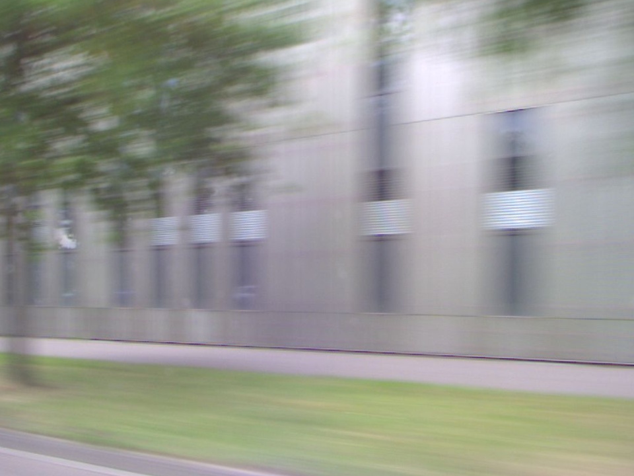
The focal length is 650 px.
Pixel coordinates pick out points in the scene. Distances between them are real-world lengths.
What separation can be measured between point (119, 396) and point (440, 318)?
268 inches

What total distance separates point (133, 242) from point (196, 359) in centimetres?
496

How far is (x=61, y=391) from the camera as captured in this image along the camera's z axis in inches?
335

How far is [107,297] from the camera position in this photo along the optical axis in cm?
1734

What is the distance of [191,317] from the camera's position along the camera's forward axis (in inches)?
624

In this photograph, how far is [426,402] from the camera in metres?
8.06

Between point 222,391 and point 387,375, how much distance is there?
3.00 m

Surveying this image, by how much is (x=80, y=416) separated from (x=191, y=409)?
4.12ft

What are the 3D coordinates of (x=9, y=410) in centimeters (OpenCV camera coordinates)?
(-357, 192, 724)

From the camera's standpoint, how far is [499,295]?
12.3 meters

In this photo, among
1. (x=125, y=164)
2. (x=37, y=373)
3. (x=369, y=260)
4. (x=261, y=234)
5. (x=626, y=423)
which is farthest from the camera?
(x=261, y=234)

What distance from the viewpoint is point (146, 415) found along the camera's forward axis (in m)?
7.15

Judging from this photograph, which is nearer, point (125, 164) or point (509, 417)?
point (509, 417)

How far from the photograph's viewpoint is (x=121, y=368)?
11.3m

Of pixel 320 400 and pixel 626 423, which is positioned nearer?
pixel 626 423

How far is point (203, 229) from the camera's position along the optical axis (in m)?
16.0

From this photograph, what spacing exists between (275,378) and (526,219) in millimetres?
5655

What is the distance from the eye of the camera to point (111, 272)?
17.2 meters

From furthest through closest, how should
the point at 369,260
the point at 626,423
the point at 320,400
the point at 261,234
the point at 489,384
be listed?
the point at 261,234, the point at 369,260, the point at 489,384, the point at 320,400, the point at 626,423

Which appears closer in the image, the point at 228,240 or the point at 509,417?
the point at 509,417

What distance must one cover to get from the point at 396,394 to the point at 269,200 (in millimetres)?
7240

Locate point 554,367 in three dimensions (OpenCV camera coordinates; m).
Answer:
(4.13, 2.17, 11.37)

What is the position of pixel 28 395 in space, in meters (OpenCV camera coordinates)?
(-3.75, 1.95, 8.11)
